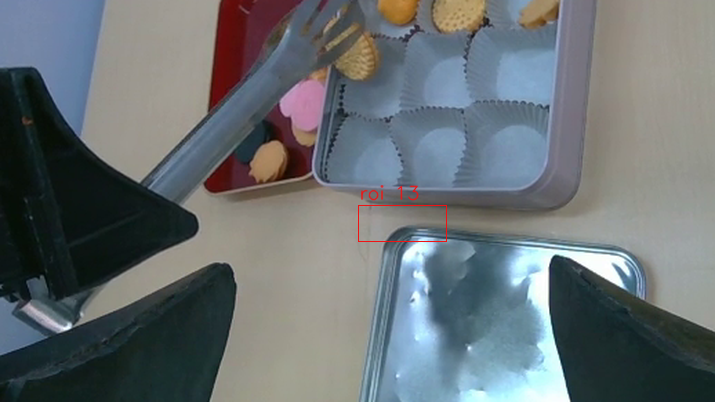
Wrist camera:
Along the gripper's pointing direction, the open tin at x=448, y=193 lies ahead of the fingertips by 144 mm.
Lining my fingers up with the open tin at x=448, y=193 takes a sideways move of 31 mm right.
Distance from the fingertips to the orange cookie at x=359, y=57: 290 mm.
